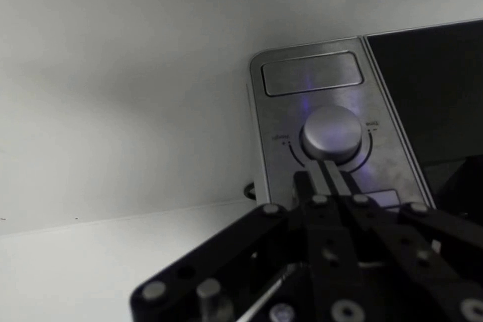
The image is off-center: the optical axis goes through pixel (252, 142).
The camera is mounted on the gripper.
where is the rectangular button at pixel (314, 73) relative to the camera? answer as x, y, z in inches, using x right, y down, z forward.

[1.5, -1.7, 8.3]

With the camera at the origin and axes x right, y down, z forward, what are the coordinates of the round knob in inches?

[1.6, -0.3, 7.0]

